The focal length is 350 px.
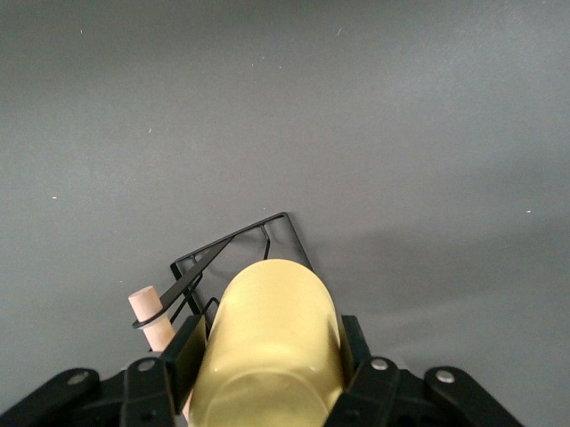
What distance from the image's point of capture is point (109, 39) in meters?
0.329

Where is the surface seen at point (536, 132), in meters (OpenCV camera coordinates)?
(0.232, -0.077, 0.318)

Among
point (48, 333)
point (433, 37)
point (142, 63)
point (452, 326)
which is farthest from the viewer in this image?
point (48, 333)

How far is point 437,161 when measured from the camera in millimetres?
328

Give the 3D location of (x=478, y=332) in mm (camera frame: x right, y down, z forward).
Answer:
(198, 122, 353)

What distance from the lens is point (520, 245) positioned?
1.102 ft

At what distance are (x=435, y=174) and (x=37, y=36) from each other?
40.8 cm

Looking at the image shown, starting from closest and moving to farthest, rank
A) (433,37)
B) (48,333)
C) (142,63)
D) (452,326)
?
(433,37), (142,63), (452,326), (48,333)

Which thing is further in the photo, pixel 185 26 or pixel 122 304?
pixel 122 304

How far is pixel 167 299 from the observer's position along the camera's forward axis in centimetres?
20.3

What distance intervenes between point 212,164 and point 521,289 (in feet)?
1.097

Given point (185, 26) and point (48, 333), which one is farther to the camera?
point (48, 333)

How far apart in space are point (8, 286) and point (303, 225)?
333 millimetres

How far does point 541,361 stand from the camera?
354 mm

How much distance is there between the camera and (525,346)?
35.2 cm

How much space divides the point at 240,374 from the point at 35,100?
372mm

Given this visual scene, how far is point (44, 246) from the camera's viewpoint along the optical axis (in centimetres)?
36.8

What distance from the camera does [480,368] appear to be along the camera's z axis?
36.0cm

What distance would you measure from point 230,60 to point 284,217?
16.0 cm

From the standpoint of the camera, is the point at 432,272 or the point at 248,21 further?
the point at 432,272

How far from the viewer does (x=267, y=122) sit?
1.093 feet

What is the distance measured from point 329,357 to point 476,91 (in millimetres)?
299

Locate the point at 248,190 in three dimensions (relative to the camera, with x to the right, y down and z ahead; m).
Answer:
(-0.039, -0.024, 0.345)
